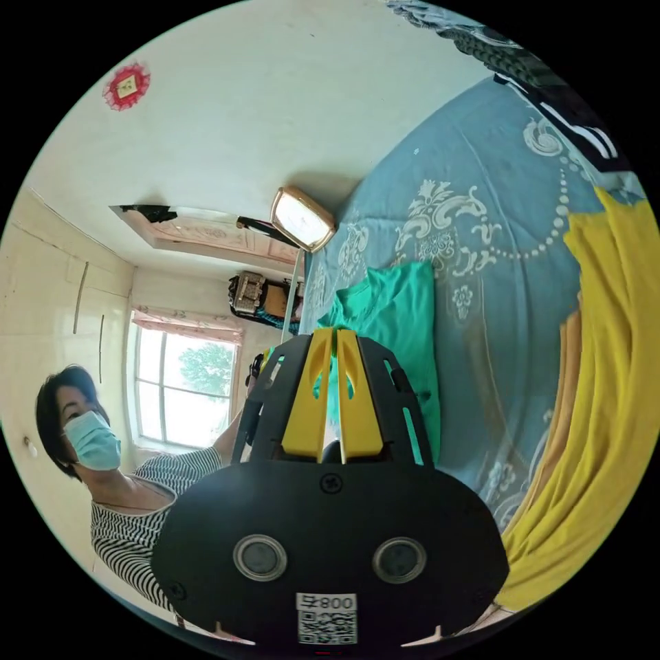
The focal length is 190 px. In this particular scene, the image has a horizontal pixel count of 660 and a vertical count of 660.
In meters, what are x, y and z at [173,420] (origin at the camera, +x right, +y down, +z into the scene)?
(-3.208, 1.704, 2.855)

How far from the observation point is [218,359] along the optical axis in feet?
10.249

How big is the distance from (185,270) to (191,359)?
1581mm

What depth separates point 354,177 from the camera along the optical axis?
688mm

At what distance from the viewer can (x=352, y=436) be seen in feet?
0.207

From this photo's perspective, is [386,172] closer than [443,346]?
No

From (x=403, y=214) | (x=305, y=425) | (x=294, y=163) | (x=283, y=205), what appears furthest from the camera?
(x=283, y=205)

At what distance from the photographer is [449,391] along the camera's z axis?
0.272 metres

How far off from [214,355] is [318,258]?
9.725 ft

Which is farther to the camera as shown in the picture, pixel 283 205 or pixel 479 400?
pixel 283 205

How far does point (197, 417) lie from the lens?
3.071 meters

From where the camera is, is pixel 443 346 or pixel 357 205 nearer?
pixel 443 346

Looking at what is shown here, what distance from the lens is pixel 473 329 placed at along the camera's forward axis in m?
0.250

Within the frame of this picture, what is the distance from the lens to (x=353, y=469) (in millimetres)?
48

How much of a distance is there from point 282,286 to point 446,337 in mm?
2679

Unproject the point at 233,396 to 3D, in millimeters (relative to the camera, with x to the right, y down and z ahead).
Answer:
(-1829, 1111, 3151)

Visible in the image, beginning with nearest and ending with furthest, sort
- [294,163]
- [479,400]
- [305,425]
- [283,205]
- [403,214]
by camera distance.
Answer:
1. [305,425]
2. [479,400]
3. [403,214]
4. [294,163]
5. [283,205]

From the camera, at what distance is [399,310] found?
1.322ft

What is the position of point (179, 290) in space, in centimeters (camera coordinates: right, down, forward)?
(-261.2, -75.8, 262.2)

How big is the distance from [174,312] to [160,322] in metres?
0.364

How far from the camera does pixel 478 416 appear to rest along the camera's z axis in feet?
0.700

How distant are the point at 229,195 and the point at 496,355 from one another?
1.367 m

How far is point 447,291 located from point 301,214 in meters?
0.945
